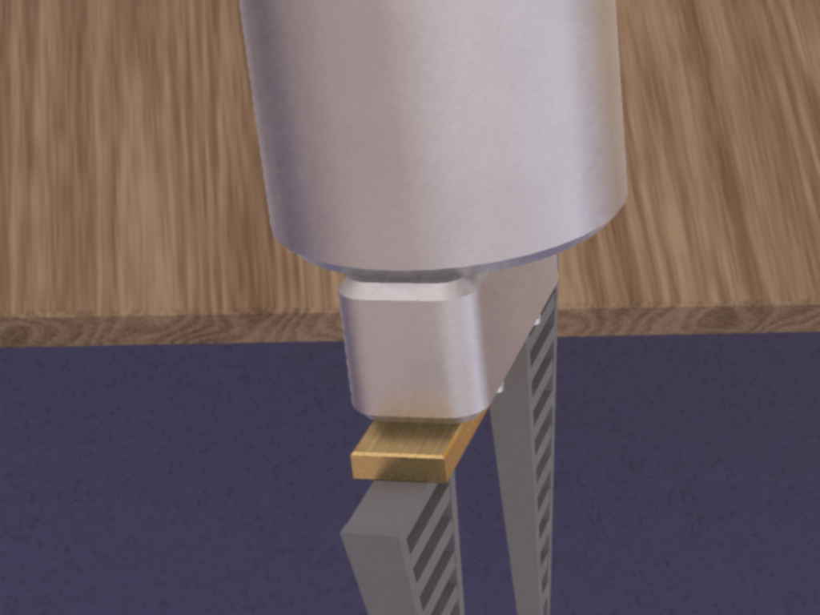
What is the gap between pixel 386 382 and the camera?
1.178ft

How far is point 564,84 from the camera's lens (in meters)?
0.344

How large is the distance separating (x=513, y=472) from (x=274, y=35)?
0.455 ft

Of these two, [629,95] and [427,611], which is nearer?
[427,611]

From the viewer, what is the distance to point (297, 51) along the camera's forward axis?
34.2cm

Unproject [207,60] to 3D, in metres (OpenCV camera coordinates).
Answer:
(-0.089, -0.108, 0.817)

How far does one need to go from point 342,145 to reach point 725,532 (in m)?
1.261

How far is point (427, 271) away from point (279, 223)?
0.116 ft

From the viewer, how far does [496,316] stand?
1.201 feet

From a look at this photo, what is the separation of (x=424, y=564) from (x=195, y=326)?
42.4 centimetres

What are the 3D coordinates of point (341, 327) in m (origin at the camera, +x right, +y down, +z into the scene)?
(-0.029, 0.009, 0.782)

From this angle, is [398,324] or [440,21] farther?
[398,324]

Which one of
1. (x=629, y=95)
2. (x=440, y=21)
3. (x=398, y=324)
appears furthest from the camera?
(x=629, y=95)

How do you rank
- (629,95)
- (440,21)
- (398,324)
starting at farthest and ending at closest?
(629,95), (398,324), (440,21)

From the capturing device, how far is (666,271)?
31.59 inches

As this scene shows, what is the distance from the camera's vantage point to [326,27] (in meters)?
0.336

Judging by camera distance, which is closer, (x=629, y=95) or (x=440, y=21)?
(x=440, y=21)

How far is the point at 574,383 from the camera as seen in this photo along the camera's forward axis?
1601 millimetres

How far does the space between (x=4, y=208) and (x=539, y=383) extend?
0.383 metres

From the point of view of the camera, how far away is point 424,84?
1.100 feet

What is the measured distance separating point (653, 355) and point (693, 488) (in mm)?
127

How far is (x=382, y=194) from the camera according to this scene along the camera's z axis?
0.345 meters

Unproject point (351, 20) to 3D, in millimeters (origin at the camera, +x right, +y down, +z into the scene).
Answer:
(-10, -51, 333)
